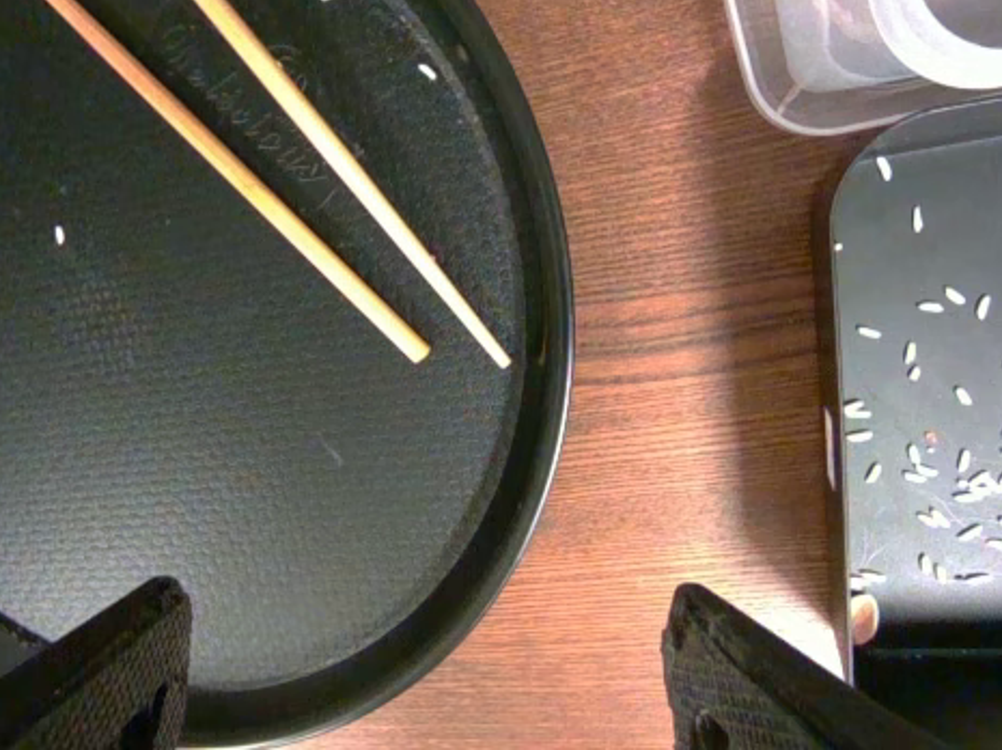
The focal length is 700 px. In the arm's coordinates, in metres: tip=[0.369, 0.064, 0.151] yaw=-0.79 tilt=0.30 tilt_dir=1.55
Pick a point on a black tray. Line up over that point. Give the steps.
Black tray: pixel (87, 414)
Going straight down, the gripper lands at: (519, 372)
Error right in the image ~ -0.177 m
Error up in the image ~ -0.029 m
Image right, in the arm's axes = (cos(yaw), sin(yaw)) = (cos(-0.79), sin(-0.79)) = (0.704, -0.710)
Image up, in the arm's axes = (-sin(yaw), cos(yaw)) = (0.710, 0.704)
Move = error right * image right + error up * image up = -0.177 * (0.704, -0.710) + (-0.029) * (0.710, 0.704) = (-0.145, 0.105) m
New position = tip + move = (0.369, 0.064) + (-0.145, 0.105) = (0.224, 0.169) m
Distance to move = sqrt((-0.145)**2 + 0.105**2) = 0.179 m
Lined up before the move (within 0.02 m)? 0.179 >= 0.02, so no
